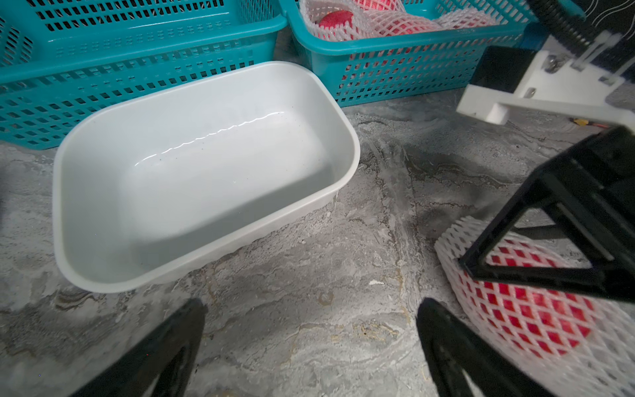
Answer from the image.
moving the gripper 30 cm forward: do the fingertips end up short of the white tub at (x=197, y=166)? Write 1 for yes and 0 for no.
0

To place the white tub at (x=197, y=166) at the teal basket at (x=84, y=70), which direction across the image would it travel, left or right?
left

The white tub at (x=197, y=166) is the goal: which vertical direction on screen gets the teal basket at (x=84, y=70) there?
down

